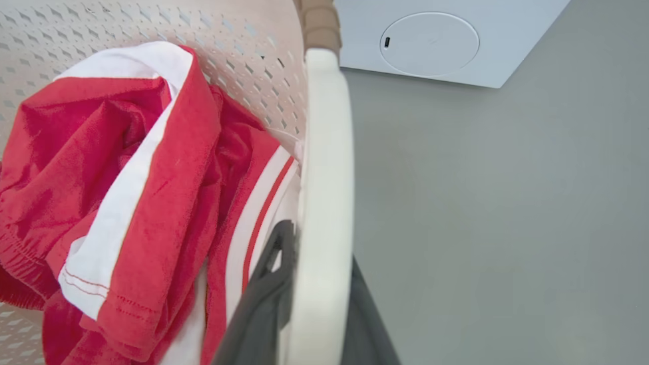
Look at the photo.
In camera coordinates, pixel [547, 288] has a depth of 199 mm.
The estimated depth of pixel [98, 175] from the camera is 182 mm.
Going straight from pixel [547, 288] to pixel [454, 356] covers 67 mm.
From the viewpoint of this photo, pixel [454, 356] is 203 mm away.
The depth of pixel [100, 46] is 169 mm.
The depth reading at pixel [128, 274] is 150 mm.
